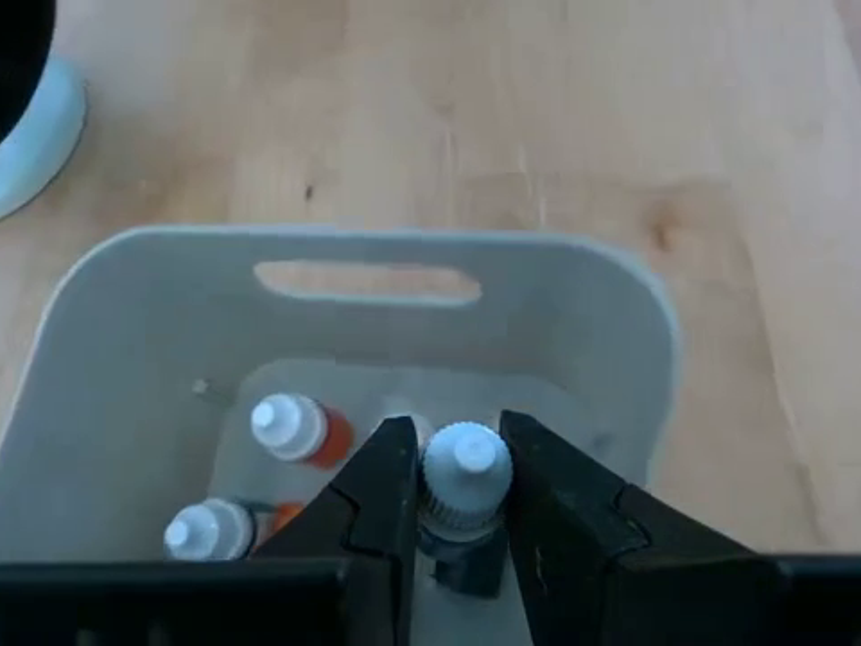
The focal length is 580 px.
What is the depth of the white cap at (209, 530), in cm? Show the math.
Real span ≈ 2.2 cm
Edge pixels: (165, 530), (253, 530)
Span in the image = 253 - 165 = 88 px
Distance = focal length × real span / span in the image = 580 × 2.2 / 88 = 14.5 cm
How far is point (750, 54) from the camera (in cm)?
21.2
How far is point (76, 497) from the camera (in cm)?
14.6
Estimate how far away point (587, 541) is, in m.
0.064
